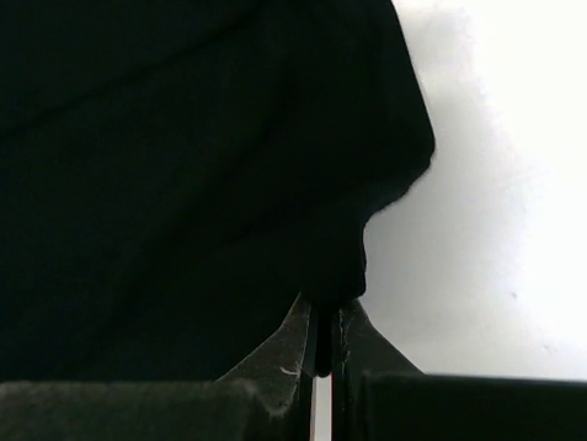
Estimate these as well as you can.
what is distance of the cloth near (148, 134) to the camera
Report lengths in cm. Just the number. -> 24.2
distance from camera to point (412, 293) in cm? Just the number. -> 23.7
depth of point (465, 35)
Report lengths in cm. Just the number. -> 19.7
Based on this photo, what's the distance between point (553, 314) and the cloth near (148, 134) in cm? Just the number. -> 21.3
How much distance separates the camera from point (270, 11) in cm? Just the number. -> 21.0
distance camera point (155, 283)
Report lengths in cm. Just the number. -> 25.4
